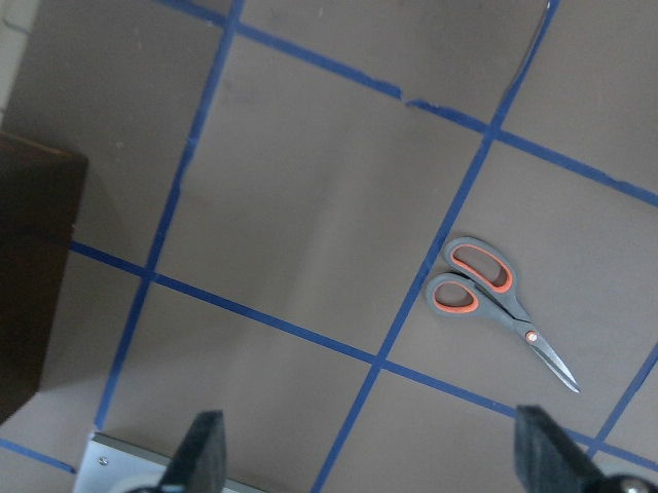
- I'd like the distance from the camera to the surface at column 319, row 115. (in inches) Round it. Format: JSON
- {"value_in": 16}
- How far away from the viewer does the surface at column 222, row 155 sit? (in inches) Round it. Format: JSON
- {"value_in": 17}
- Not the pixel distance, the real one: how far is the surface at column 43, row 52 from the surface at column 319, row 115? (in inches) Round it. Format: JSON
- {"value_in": 10}
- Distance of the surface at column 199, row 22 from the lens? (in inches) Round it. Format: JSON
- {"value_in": 16}
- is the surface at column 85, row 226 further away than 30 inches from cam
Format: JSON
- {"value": false}
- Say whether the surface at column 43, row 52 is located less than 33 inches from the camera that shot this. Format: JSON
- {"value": true}
